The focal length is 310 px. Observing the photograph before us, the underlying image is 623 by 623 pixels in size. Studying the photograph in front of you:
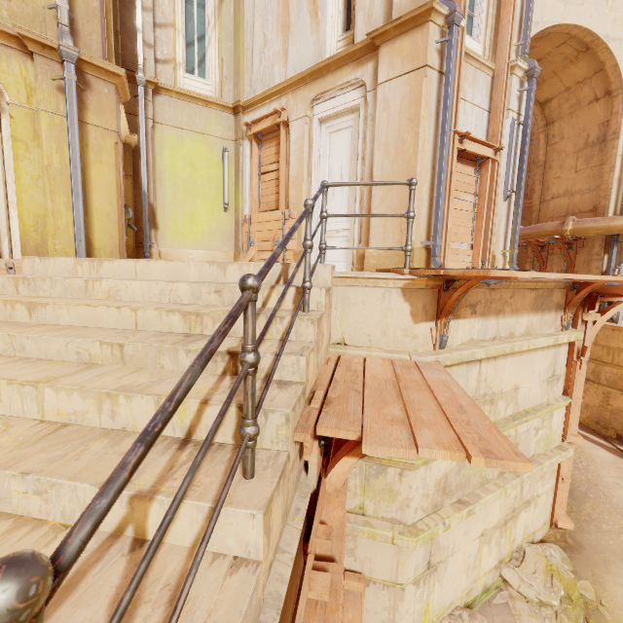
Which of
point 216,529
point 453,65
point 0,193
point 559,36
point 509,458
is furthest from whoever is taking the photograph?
point 559,36

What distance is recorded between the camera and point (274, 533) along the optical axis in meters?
1.53

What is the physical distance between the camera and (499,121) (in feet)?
22.6

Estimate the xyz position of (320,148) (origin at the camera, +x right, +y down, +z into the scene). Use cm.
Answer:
(22, -396, 757)

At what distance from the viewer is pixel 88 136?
489 cm

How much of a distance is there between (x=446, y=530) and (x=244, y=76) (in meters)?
11.5

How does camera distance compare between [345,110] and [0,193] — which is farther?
[345,110]

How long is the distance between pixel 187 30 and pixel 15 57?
643 centimetres

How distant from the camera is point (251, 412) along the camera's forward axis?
59.2 inches

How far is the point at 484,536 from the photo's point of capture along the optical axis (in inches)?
190

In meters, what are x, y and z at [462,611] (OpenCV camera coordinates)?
(2.24, 4.44, 4.60)

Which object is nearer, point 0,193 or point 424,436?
point 424,436

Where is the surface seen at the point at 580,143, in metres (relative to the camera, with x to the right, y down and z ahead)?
(8.92, -5.57, 10.33)

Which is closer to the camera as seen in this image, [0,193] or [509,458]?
[509,458]

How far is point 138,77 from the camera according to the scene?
7.50 m

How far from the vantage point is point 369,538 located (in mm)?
3801

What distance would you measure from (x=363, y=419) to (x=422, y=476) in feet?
8.09

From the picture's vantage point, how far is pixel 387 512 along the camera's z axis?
12.8 ft

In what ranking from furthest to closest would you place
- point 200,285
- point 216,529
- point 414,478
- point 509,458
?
point 414,478 > point 200,285 > point 509,458 > point 216,529

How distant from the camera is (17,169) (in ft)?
14.6

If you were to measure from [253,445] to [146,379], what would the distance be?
112 centimetres

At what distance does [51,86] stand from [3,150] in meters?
1.16

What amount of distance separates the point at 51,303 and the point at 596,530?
9687mm
